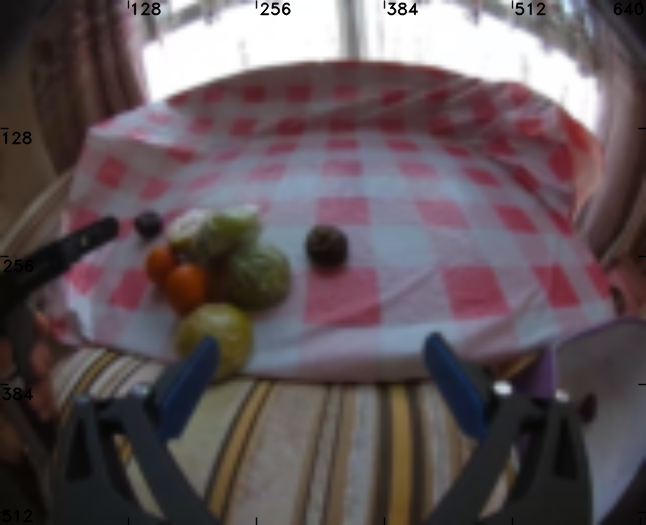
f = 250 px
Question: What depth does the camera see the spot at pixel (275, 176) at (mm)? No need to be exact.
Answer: 341

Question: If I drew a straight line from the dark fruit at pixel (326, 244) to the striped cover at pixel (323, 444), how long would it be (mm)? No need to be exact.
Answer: 148

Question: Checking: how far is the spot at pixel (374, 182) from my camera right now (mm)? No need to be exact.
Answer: 308

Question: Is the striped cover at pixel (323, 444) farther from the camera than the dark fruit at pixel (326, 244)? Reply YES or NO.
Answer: NO

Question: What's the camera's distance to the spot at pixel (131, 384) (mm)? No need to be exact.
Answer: 127

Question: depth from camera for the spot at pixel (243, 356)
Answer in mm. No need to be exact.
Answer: 152

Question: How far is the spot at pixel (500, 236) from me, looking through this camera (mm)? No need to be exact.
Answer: 222

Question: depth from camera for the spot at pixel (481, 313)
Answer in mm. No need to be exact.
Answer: 164

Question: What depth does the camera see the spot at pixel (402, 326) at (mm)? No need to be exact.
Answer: 166

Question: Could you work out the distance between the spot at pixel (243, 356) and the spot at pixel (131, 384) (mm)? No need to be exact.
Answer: 95

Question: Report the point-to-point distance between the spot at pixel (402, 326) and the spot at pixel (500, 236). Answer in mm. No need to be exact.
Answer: 167

